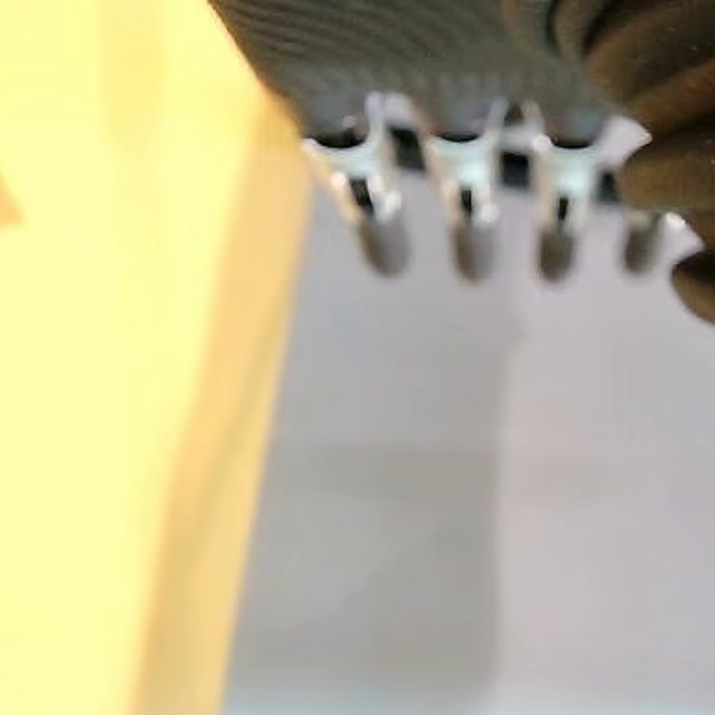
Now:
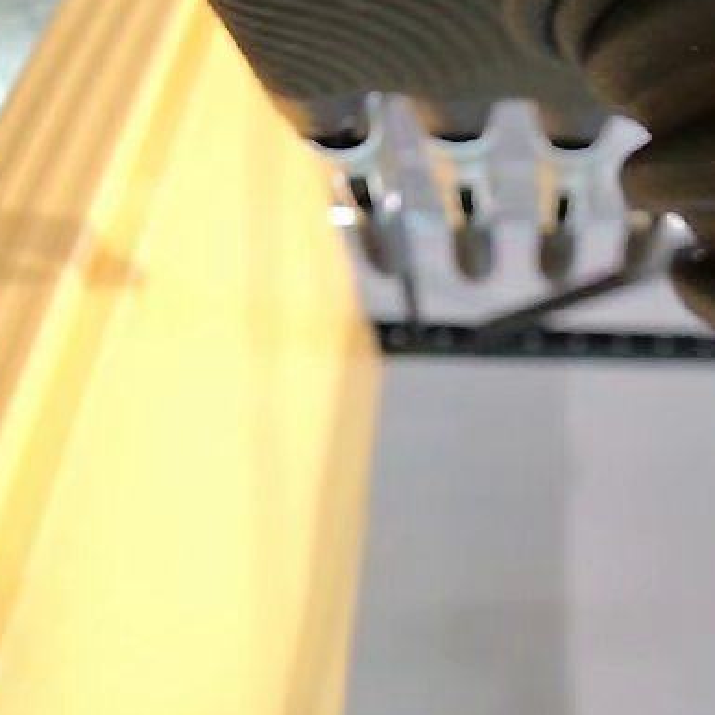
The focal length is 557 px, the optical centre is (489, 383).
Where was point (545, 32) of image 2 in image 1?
on the gripper
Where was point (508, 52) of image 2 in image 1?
on the gripper
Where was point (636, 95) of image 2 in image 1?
on the gripper
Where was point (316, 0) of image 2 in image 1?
on the gripper
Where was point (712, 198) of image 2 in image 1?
on the gripper
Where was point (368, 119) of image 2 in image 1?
on the gripper
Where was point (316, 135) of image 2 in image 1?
on the gripper
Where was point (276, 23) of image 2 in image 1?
on the gripper
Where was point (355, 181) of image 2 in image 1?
on the gripper
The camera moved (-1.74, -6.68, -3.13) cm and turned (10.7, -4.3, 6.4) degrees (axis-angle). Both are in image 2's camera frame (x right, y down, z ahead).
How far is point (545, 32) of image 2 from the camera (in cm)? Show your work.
In image 1: it moves with the camera, so can't triangulate
Estimated depth ≈ 6.8 cm
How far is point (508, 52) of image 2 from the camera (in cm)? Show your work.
In image 1: it moves with the camera, so can't triangulate
Estimated depth ≈ 8.1 cm
